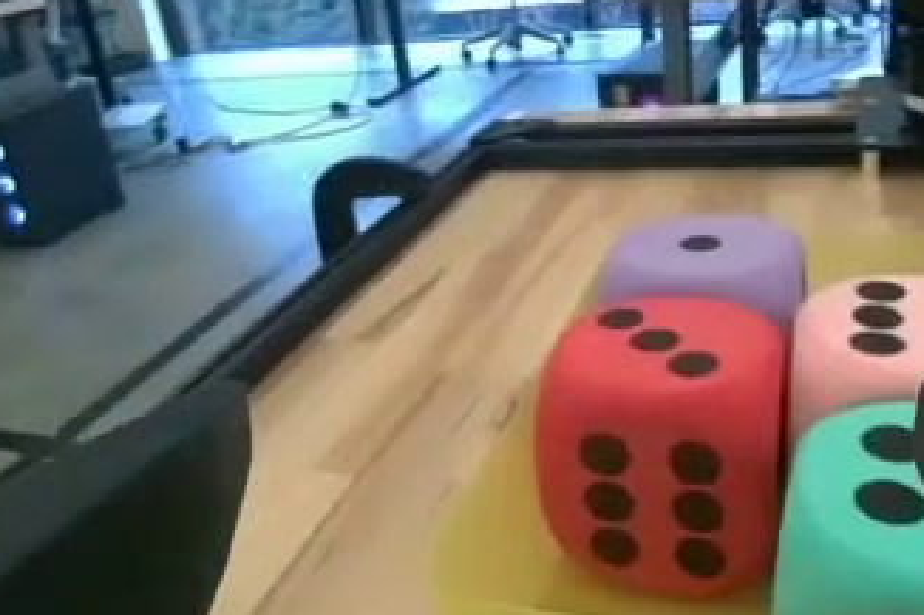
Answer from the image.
How wide is the dice seen at x=661, y=384 where the fingers would close on it?
[1] 39 millimetres [2] 55 millimetres [3] 77 millimetres [4] 107 millimetres
3

how far the pink die seen at x=894, y=330 from the dice seen at x=661, y=384
[1] 153 millimetres [2] 81 millimetres [3] 43 millimetres
2

please estimate depth for the pink die seen at x=894, y=330
[1] 93 millimetres [2] 302 millimetres [3] 167 millimetres [4] 51 millimetres
2

I'd like the distance from the camera to the purple die seen at x=698, y=256.
[1] 376 millimetres [2] 201 millimetres
1

Depth to the dice seen at x=661, y=384, please.
[1] 290 millimetres [2] 406 millimetres
1

